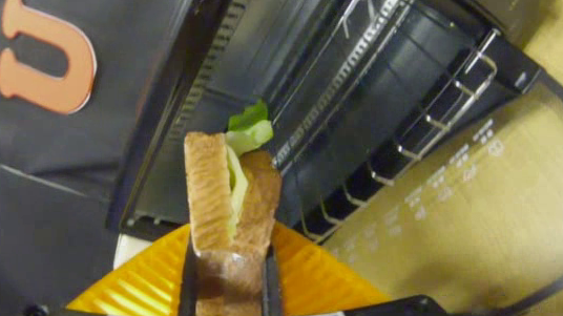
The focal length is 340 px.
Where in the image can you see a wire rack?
[440,112]

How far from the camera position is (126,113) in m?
0.75

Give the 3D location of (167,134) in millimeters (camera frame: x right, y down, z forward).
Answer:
(-67, -14, 194)

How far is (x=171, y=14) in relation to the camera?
582mm

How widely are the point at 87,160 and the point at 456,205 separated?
2.943ft

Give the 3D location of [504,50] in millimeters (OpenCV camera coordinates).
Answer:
(154, -71, 185)

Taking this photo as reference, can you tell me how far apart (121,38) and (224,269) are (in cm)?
66.9

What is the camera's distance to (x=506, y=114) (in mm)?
200

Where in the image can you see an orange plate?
(325, 280)

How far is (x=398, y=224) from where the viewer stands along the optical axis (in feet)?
0.87

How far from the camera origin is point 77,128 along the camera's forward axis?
76.7cm

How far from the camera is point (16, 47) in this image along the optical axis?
0.59 m

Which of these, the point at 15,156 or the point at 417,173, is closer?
the point at 417,173

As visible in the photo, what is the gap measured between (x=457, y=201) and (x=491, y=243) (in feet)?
0.16

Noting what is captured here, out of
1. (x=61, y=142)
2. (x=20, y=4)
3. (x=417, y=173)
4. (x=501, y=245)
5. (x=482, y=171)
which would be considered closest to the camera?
(x=501, y=245)

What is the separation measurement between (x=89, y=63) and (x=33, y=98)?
22.5cm

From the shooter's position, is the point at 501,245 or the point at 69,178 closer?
the point at 501,245

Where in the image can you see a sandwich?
[229,197]

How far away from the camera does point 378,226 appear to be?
0.932 ft

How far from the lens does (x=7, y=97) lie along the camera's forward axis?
683 mm
